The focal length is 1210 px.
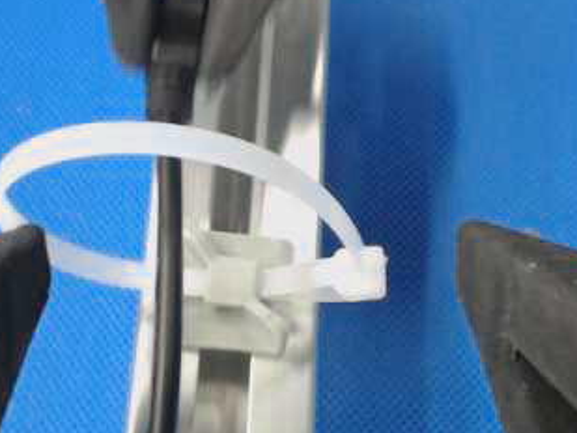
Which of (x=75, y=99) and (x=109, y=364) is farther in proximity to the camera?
(x=75, y=99)

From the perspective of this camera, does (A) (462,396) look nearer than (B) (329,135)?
Yes

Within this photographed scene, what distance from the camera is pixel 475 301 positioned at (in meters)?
0.152

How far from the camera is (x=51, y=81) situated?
252 millimetres

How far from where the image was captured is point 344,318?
231mm

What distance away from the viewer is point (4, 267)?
5.41 inches

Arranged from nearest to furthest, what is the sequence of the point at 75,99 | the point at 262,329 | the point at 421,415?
the point at 262,329 < the point at 421,415 < the point at 75,99

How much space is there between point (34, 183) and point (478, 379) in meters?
0.094

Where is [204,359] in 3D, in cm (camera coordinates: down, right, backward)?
(2.3, -1.4, -19.8)

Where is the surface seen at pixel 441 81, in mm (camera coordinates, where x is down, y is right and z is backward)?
(-29, 32, -258)

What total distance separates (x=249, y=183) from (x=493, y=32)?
0.257 ft

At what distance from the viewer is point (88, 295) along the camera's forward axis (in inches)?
9.06

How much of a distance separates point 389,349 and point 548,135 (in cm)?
6.0

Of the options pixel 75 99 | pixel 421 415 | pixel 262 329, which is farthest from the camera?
pixel 75 99

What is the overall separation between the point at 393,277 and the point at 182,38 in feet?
0.253

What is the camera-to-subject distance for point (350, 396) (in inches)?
8.83

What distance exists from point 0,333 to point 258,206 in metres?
0.083

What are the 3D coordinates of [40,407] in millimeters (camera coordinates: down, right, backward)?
(35, -45, -219)

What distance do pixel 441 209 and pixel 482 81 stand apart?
0.033 meters

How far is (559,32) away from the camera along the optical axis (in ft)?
0.871

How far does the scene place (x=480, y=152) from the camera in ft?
0.821

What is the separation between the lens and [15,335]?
146mm

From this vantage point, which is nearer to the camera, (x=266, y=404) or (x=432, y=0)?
(x=266, y=404)
